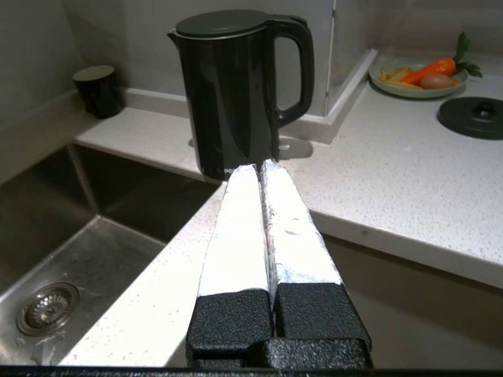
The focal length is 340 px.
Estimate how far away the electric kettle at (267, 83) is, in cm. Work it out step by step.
Physical span ~ 18.9 cm
Opposite edges: (187, 103), (314, 73)
Span in the image = sqrt((314 - 187)**2 + (103 - 73)**2) = 130 px
Distance = focal length * physical span / span in the image = 340 * 18.9 / 130 = 49.4 cm
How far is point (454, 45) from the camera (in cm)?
76.9
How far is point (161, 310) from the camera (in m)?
0.378
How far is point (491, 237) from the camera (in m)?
0.414
